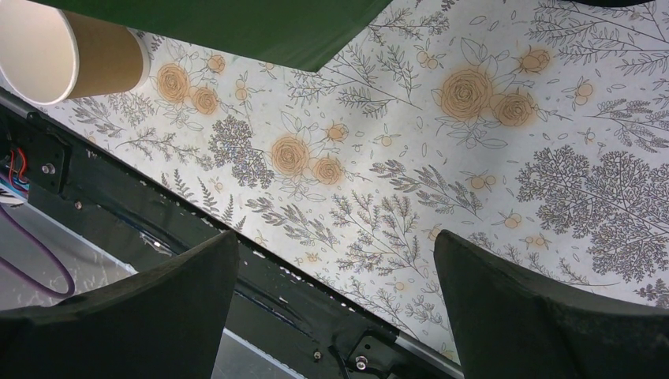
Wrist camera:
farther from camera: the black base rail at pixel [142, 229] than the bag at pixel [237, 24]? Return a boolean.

true

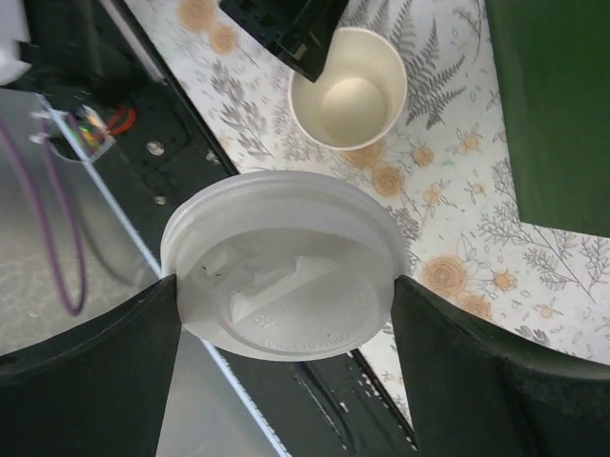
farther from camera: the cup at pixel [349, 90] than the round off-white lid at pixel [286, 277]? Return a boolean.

true

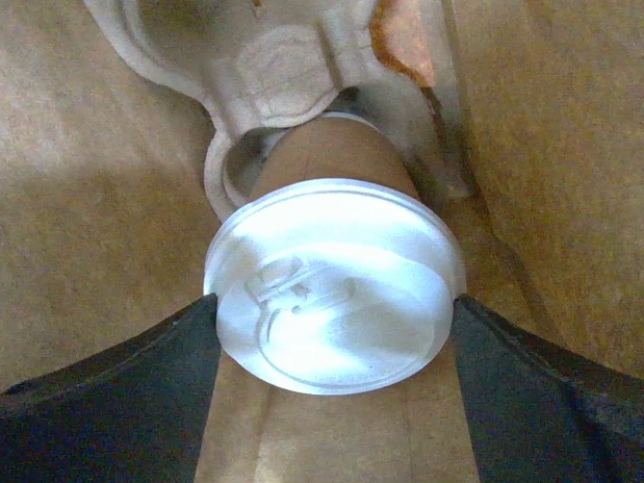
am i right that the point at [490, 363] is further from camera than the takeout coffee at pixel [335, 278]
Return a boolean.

false

